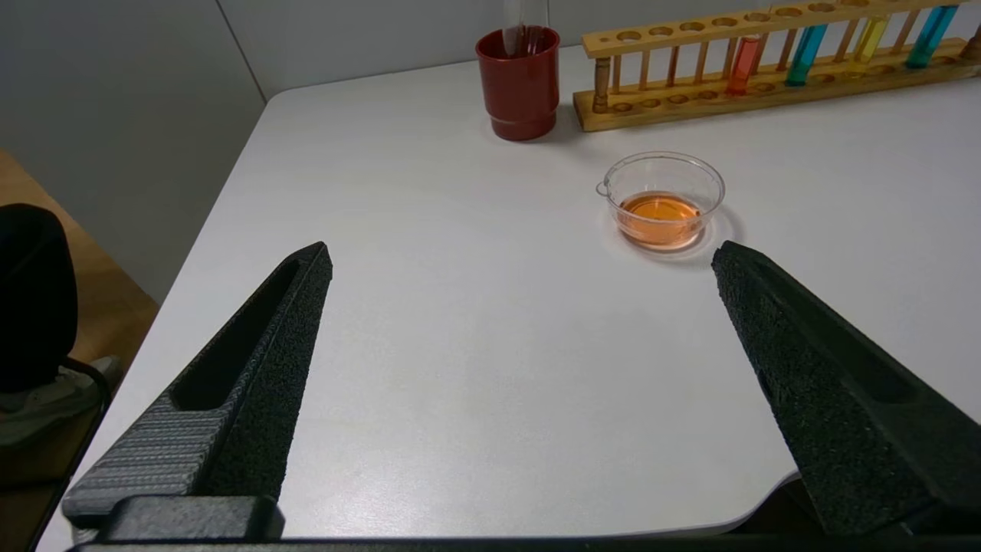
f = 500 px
where is the opaque dark red cup relative to the camera? answer as x, y, z in metres, using x forward, y right, z down. (0.466, 0.032, -0.182)
The camera defines the axes x forward, y right, z down. What's the position of the orange-red liquid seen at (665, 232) relative to it in metres? (0.366, 0.134, -0.029)
